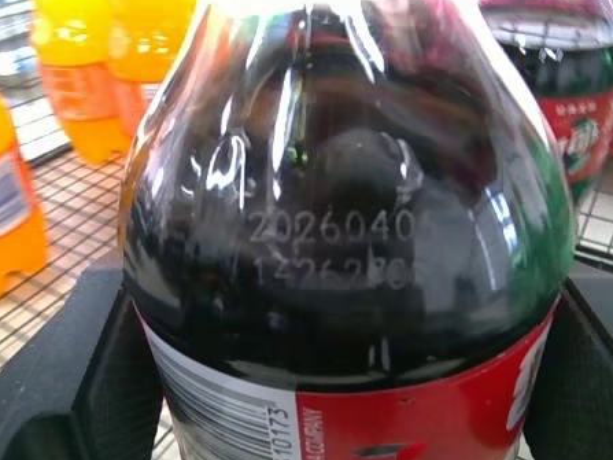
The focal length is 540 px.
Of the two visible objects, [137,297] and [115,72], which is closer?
[137,297]

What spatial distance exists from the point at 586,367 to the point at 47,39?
12.01 inches

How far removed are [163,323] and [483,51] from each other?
0.050 m

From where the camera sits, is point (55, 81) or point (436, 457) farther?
point (55, 81)

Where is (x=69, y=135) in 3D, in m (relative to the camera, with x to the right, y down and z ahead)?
(-0.148, -0.059, 0.329)

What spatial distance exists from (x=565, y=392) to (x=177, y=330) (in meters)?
0.052

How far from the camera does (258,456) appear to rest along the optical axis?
0.064 m

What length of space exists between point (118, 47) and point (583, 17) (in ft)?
0.699

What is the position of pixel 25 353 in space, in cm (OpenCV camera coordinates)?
(-3.4, 1.5, 6.3)

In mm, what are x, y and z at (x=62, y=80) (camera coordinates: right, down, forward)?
(-139, -85, 299)

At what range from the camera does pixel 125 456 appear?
2.70 inches

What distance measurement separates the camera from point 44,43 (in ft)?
0.945

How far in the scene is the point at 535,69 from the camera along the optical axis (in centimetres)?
17.6

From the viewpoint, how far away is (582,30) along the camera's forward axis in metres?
0.174

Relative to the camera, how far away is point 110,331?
0.067 metres

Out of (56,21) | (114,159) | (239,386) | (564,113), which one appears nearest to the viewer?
(239,386)

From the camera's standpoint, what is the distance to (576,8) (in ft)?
0.569

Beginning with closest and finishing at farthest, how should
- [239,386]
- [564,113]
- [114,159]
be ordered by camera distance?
[239,386] → [564,113] → [114,159]

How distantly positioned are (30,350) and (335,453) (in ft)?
0.124

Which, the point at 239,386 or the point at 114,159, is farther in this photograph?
the point at 114,159

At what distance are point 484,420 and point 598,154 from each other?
172 millimetres

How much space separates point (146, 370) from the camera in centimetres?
7.4

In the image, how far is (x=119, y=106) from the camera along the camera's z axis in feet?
0.994
